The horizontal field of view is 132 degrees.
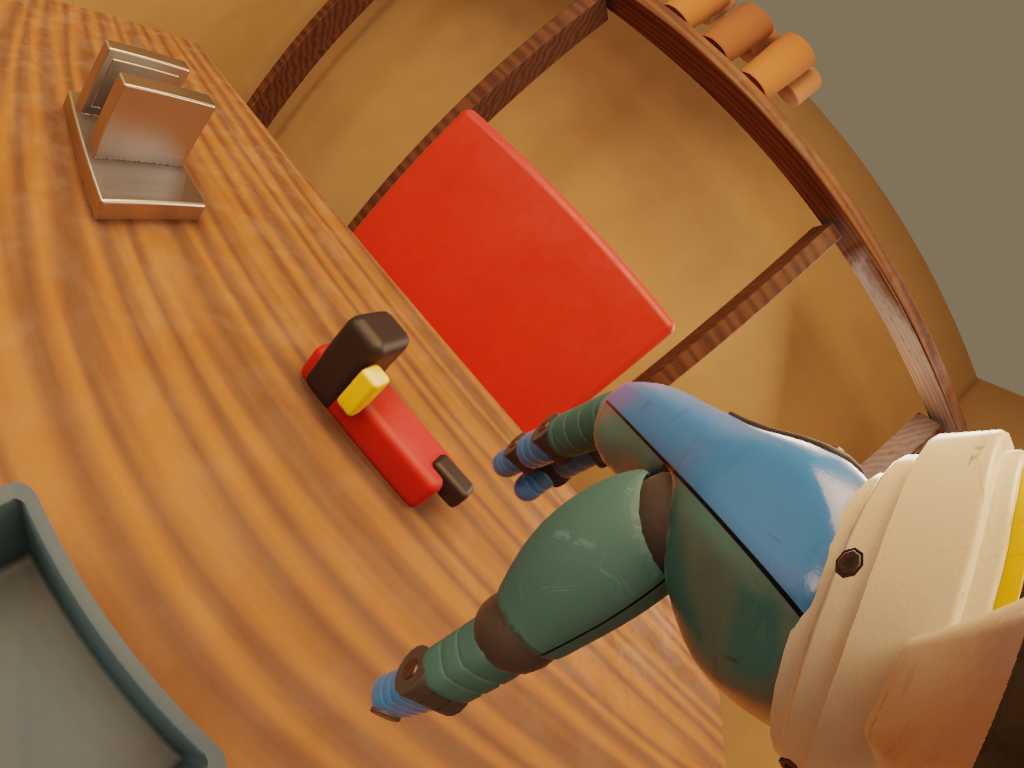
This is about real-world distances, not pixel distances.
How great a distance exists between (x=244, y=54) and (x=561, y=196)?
6.627ft

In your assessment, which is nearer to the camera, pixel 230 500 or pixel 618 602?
pixel 618 602

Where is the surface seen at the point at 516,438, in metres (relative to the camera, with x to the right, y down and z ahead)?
(0.002, 0.024, 0.198)

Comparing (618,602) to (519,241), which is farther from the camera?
(519,241)

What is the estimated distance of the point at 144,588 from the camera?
147 millimetres

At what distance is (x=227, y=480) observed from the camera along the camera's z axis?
0.749 feet

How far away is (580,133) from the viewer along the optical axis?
6.141ft

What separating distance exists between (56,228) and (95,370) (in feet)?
0.465

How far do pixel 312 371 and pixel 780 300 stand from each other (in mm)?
2097

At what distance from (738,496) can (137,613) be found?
0.792 feet

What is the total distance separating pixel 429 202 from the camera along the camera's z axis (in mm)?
1094

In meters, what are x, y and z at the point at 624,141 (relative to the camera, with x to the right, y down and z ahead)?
(0.529, -1.141, 1.830)

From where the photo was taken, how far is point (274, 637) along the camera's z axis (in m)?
0.187

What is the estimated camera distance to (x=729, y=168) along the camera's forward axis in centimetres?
173.2

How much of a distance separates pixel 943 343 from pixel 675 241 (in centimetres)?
165.2

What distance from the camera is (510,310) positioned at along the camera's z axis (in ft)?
3.636

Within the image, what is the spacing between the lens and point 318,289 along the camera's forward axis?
1.449 feet

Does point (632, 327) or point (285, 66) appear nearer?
point (632, 327)

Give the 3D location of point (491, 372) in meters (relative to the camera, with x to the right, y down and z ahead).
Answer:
(-0.054, -0.030, 1.160)

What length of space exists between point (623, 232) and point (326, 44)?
169.1 cm

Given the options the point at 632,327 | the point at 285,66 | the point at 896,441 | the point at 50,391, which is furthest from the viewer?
the point at 285,66

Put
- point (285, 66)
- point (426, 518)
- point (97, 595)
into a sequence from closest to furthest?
1. point (97, 595)
2. point (426, 518)
3. point (285, 66)

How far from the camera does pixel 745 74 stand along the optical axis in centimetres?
106.8
